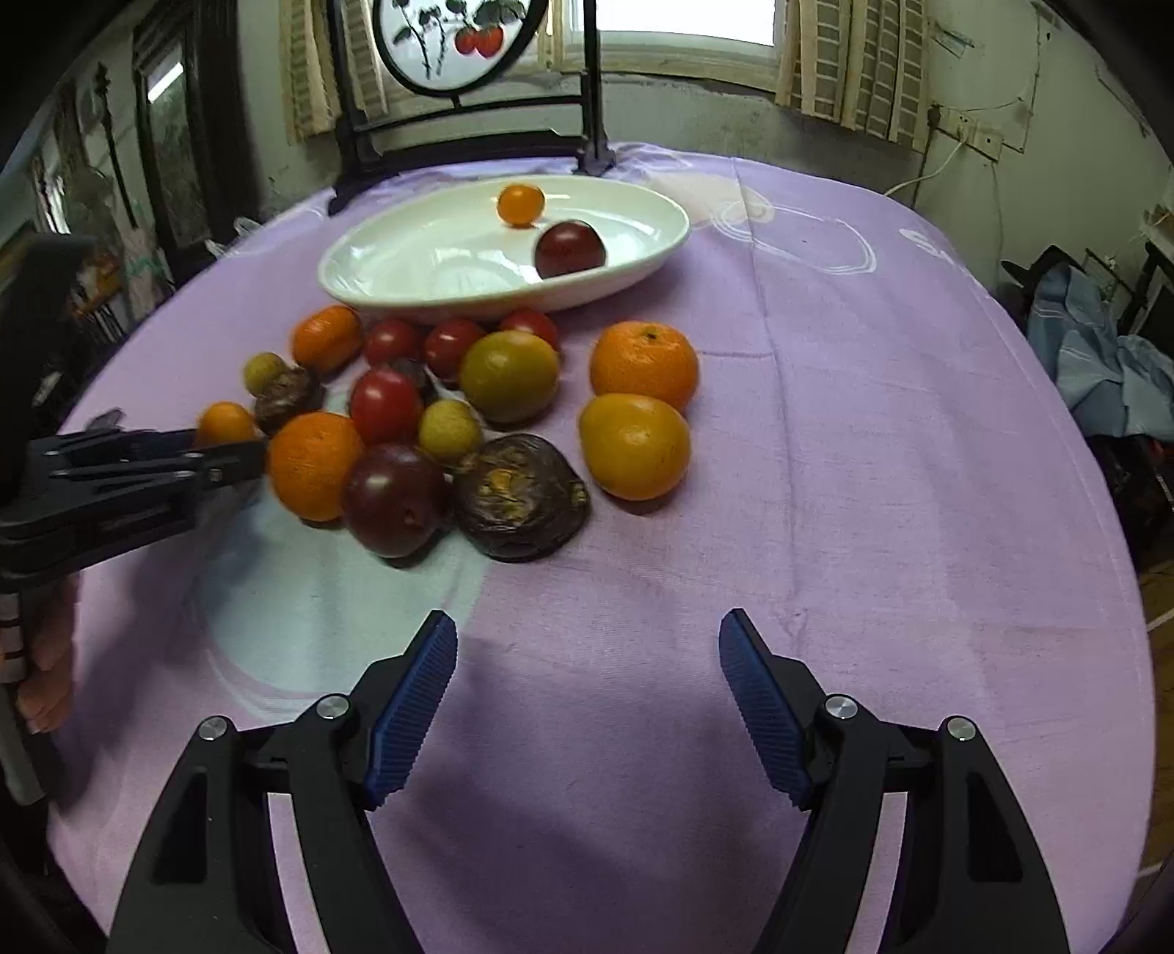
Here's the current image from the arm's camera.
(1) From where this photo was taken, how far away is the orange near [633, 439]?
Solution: Around 144 mm
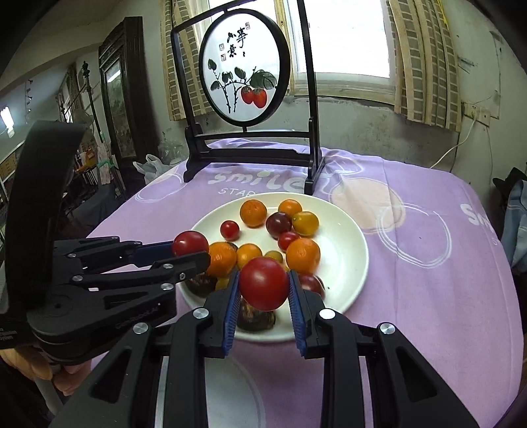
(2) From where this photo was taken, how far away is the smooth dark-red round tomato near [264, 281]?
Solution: Around 107 mm
